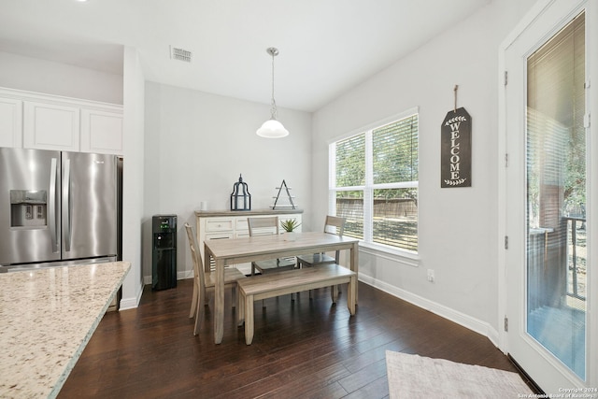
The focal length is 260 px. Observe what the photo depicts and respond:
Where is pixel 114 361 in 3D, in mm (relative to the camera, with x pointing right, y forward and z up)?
(-1418, 1961, -1242)

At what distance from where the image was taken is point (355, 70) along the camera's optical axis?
346 centimetres

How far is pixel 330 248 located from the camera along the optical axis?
2.76 meters

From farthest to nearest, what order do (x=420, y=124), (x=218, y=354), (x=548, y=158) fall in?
(x=420, y=124), (x=218, y=354), (x=548, y=158)

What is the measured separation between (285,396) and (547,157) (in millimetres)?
2306

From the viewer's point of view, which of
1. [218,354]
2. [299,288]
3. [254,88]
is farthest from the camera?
[254,88]

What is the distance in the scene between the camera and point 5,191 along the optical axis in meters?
2.52

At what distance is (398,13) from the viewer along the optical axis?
2.40 m

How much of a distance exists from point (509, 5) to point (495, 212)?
1657 millimetres

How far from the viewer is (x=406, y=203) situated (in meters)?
3.23

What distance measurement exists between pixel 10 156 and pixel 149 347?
7.70 ft

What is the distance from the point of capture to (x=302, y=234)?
3354 mm

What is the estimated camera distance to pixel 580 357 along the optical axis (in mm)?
1370

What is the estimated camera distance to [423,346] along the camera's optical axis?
84.9 inches

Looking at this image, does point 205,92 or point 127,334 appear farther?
point 205,92

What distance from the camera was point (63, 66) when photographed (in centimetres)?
334

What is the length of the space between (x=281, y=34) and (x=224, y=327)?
10.0ft

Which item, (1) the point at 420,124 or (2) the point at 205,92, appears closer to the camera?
(1) the point at 420,124

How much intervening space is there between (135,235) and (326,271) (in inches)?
88.6

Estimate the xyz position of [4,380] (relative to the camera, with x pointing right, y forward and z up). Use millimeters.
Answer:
(-549, 475, -337)

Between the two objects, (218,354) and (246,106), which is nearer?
(218,354)

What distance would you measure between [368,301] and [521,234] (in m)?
1.73

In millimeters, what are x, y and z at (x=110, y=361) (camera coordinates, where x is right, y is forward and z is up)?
(-1446, 1961, -1242)
